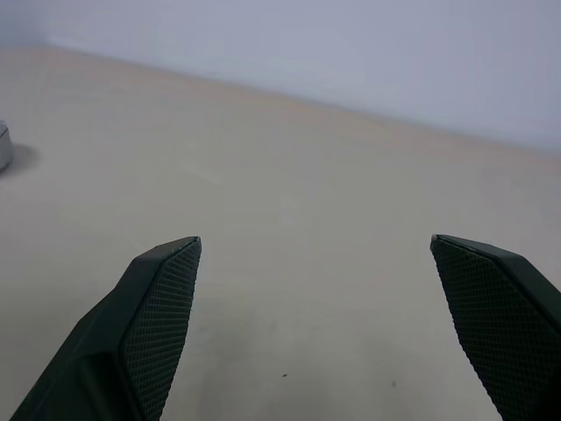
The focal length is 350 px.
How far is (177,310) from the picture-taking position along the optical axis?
0.273 feet

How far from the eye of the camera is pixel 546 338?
2.42 inches

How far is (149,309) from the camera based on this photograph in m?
0.068

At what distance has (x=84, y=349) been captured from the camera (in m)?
0.057

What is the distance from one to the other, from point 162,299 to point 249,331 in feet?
0.336

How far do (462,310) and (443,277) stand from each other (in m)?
0.011

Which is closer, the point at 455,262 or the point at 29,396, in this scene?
the point at 29,396

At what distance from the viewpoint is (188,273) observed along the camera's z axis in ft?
0.308

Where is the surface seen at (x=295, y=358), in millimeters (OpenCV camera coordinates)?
(9, 68, 158)

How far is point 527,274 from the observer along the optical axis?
0.072 metres

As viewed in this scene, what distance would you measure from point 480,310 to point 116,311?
79 millimetres

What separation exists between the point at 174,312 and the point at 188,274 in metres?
0.013

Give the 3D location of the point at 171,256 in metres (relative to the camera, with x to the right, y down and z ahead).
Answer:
(-0.025, 0.011, 0.082)

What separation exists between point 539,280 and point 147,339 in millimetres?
80

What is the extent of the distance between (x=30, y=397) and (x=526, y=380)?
0.289 feet

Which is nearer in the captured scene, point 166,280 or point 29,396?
point 29,396

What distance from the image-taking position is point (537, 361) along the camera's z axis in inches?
2.50

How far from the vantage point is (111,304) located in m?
0.065

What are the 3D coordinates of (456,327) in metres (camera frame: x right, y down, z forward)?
(0.047, 0.031, 0.090)

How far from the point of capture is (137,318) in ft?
0.207
